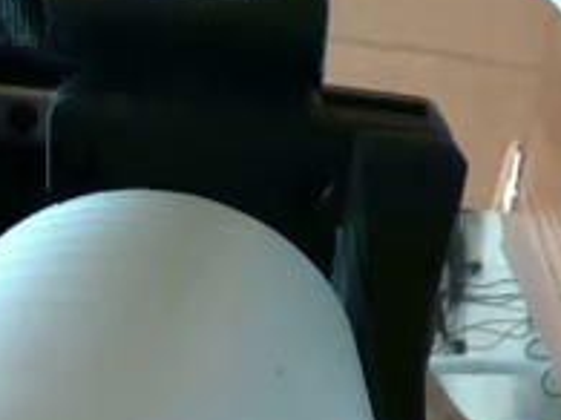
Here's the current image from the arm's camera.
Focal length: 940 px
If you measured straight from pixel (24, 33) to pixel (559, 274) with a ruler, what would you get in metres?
0.615
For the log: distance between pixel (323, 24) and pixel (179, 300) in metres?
0.080
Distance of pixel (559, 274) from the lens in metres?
0.724
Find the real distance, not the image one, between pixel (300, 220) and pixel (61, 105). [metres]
0.043
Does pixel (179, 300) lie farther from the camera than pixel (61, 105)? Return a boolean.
false
